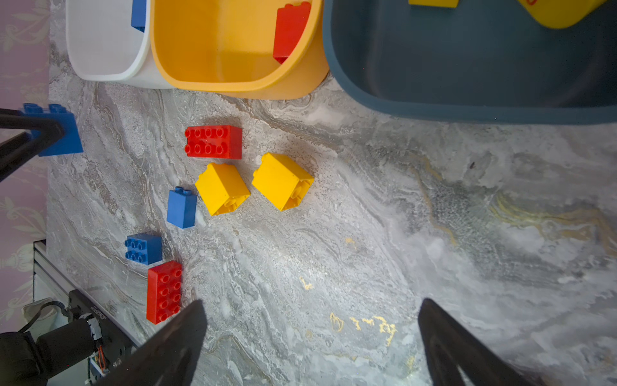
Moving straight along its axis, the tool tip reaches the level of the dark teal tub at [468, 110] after 4.0 cm.
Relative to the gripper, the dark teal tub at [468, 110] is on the right.
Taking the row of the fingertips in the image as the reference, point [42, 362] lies below it.
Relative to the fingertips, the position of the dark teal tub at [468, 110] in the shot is higher.
